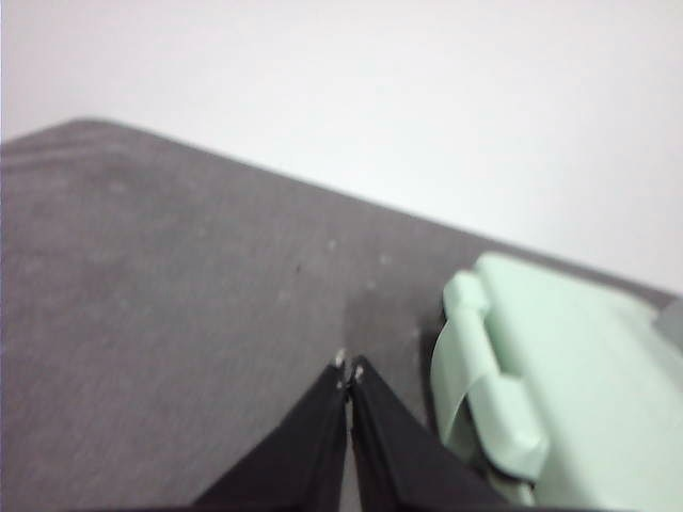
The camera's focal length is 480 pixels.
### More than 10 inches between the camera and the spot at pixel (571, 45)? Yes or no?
yes

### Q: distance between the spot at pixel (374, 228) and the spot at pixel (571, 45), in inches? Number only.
13.6

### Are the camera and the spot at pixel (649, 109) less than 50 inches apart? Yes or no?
yes

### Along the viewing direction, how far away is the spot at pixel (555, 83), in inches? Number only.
25.5

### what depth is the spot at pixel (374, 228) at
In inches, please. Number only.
25.0

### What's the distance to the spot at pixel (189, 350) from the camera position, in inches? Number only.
13.0

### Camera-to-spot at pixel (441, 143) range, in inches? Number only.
27.0

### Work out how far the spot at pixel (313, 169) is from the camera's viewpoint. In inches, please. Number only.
27.9

